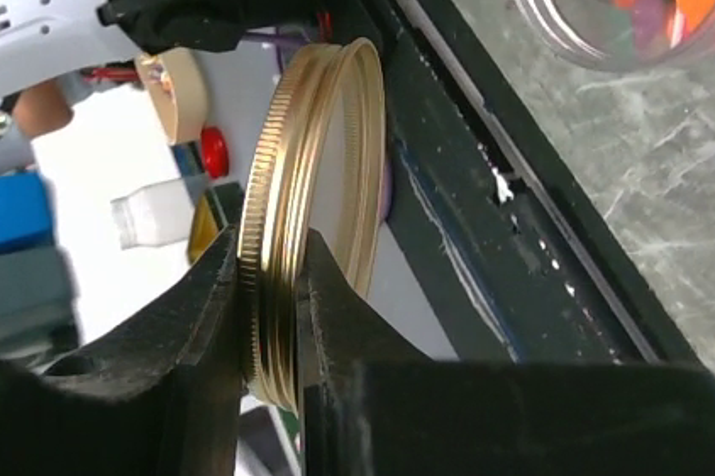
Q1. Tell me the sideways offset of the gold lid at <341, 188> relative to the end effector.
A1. Right by 1.7cm

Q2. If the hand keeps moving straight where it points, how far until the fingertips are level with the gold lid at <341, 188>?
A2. ~2.8cm

